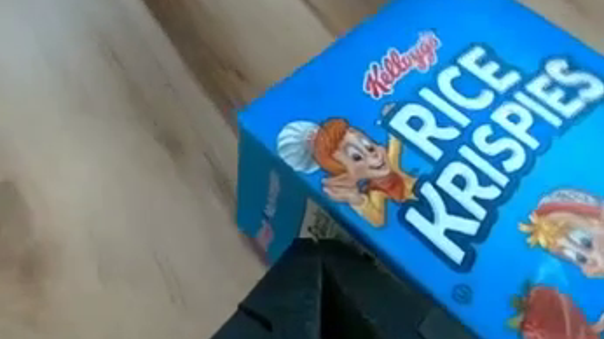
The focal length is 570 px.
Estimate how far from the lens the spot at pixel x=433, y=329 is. About 6.8 centimeters.
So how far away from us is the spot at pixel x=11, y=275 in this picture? About 13.5 centimeters from the camera.
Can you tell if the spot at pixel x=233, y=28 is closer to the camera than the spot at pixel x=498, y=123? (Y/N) N
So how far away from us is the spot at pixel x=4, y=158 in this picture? The spot at pixel x=4, y=158 sits about 15.0 centimeters away.
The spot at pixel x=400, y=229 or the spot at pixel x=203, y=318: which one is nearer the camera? That's the spot at pixel x=400, y=229.
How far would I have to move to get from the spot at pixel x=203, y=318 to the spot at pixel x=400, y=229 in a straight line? They're about 6.0 centimeters apart.
